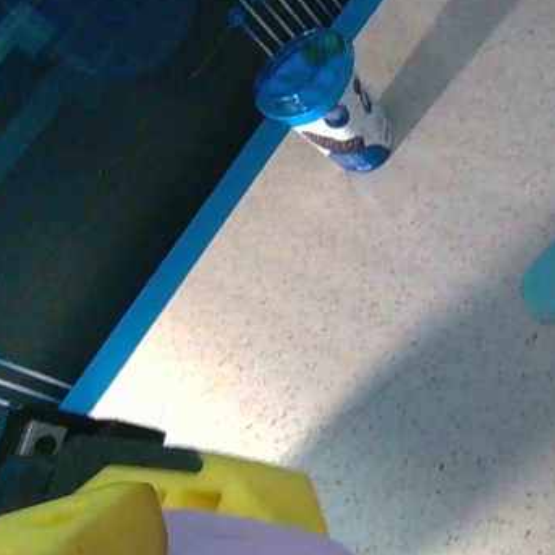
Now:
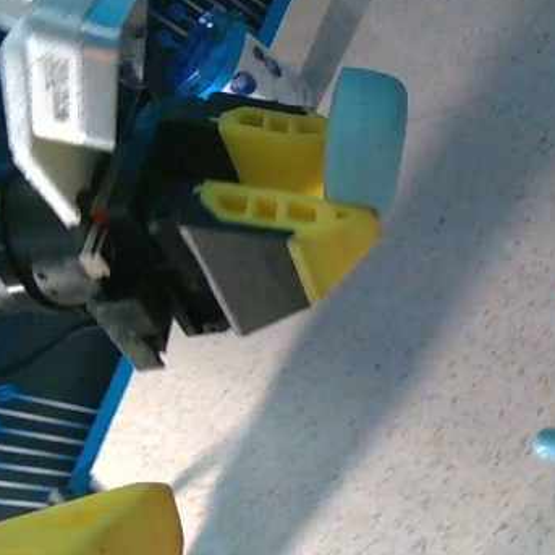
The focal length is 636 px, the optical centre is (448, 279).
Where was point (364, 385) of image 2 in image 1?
[423, 481]
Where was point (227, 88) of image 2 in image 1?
[322, 120]
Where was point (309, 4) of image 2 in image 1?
[397, 27]
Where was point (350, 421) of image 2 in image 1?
[401, 514]
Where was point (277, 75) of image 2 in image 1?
[368, 111]
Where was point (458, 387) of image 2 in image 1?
[534, 522]
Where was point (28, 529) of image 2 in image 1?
on the gripper
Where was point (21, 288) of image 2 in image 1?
moved
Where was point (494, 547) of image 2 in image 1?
out of view
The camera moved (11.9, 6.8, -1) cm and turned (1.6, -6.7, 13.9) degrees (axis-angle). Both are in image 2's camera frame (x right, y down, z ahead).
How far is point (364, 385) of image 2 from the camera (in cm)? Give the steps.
In image 1: (423, 481)
Lens distortion: small
Without the rotation = (423, 481) rotated by (-1.6, 6.7, -13.9) degrees = (549, 493)
Shift in x = 549 - 364 = 185 px
Pixels from centre = 549 - 448 = 101 px
Depth = (focal length · move right - pixels from centre · move ahead) / shift = (636 · 11.9 - 101 · (-1)) / 185 = (7568.4 - (-101)) / 185 = 7669.4 / 185 = 41.5 cm
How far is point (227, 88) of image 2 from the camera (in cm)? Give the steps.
In image 1: (322, 120)
Lens distortion: small
Without the rotation = (322, 120) rotated by (-1.6, 6.7, -13.9) degrees = (366, 167)
Shift in x = 366 - 227 = 139 px
Pixels from centre = 366 - 448 = -82 px
Depth = (focal length · move right - pixels from centre · move ahead) / shift = (636 · 11.9 - (-82) · (-1)) / 139 = (7568.4 - 82) / 139 = 7486.4 / 139 = 53.9 cm
